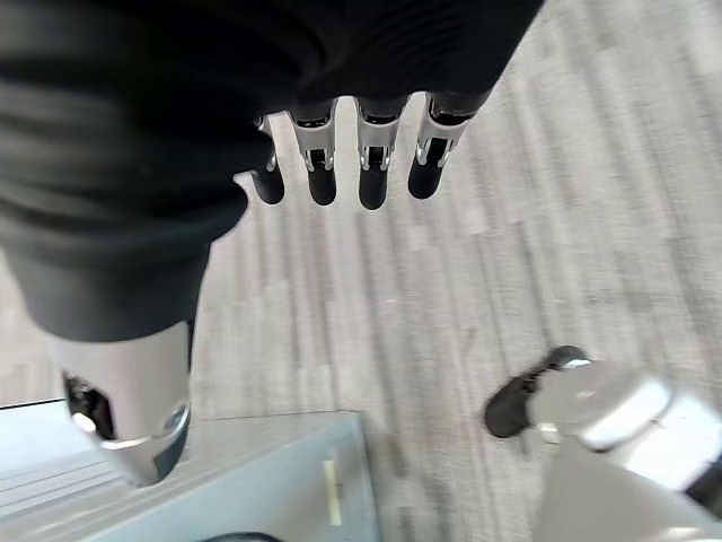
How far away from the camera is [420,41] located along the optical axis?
2.59 inches

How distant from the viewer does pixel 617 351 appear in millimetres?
527

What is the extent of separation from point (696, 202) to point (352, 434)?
64.3 centimetres

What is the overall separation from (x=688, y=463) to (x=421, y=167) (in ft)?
0.981

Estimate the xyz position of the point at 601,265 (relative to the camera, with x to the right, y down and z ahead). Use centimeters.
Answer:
(39.7, -3.4, 54.8)

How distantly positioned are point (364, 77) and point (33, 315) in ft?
0.242

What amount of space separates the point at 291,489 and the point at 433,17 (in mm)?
549

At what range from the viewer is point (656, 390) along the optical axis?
11.02 inches

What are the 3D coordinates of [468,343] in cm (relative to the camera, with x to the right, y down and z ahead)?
(21.9, 9.7, 62.2)

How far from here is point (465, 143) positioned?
0.664 m

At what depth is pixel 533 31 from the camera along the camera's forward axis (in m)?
0.627

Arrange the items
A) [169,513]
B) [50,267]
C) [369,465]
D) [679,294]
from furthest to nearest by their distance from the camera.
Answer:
[369,465] > [679,294] > [169,513] > [50,267]

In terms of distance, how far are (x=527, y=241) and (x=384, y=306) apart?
276 millimetres

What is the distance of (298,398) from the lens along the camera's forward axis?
774mm

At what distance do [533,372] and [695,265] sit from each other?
0.263 m

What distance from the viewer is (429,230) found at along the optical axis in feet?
2.218

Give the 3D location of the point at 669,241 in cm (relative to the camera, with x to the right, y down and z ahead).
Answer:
(47.1, -6.8, 51.1)

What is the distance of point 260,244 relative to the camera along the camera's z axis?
0.873 m

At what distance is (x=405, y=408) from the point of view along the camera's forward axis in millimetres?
659

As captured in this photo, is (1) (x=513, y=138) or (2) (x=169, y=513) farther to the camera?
(1) (x=513, y=138)

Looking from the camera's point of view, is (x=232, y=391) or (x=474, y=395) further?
(x=232, y=391)

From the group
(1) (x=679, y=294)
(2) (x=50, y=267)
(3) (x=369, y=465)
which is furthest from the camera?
(3) (x=369, y=465)

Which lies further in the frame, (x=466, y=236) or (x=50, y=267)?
(x=466, y=236)
